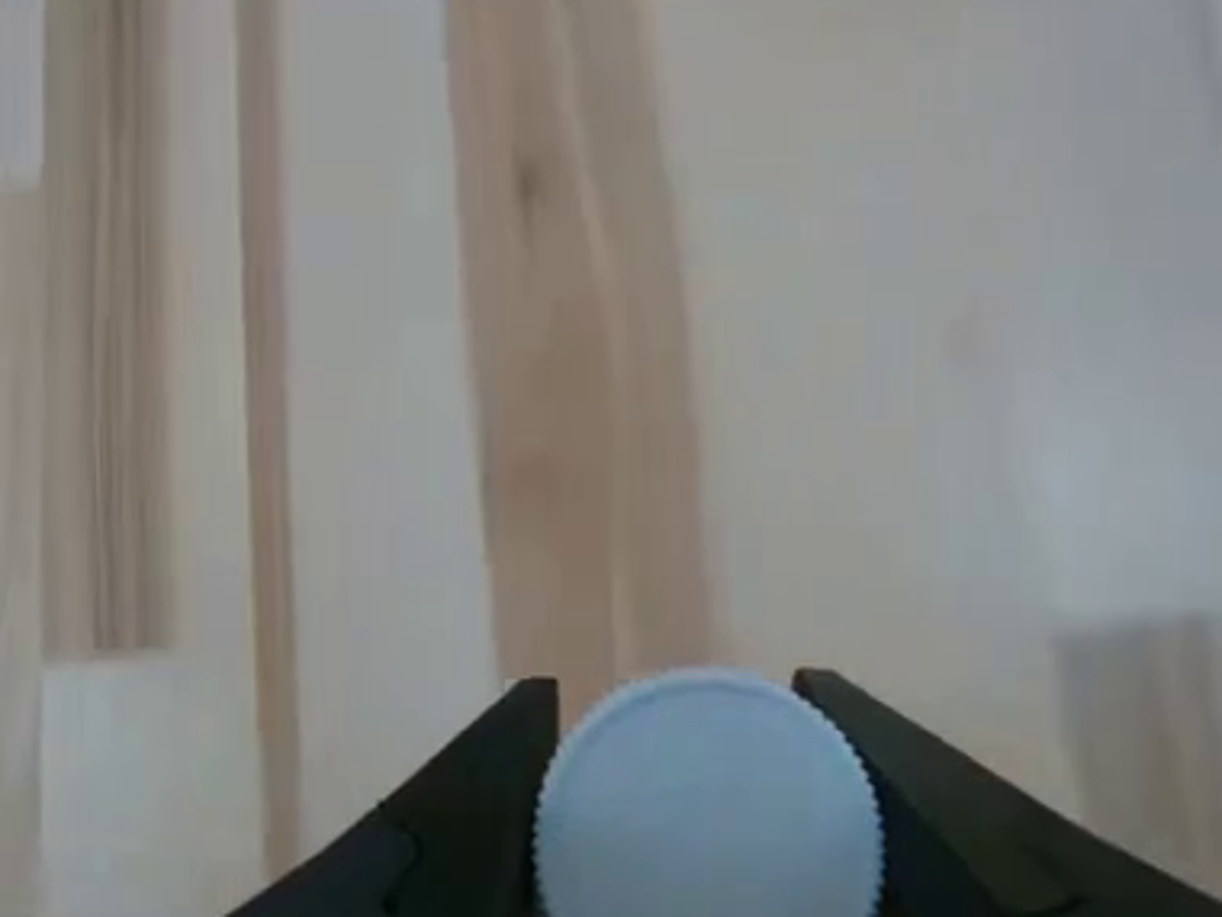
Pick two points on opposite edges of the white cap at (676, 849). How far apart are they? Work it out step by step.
Real span: about 2.6 cm
Edge pixels: (535, 849), (879, 849)
Apparent span = 879 - 535 = 344 px
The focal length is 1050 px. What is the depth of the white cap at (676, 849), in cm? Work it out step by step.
Depth = focal length * real span / apparent span = 1050 * 2.6 / 344 = 7.9 cm
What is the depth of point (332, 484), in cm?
18.7
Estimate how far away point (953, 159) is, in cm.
17.5
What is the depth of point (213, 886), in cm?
17.7
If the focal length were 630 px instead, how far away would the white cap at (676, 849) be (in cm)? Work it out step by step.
Depth = focal length * real span / apparent span = 630 * 2.6 / 344 = 4.8 cm
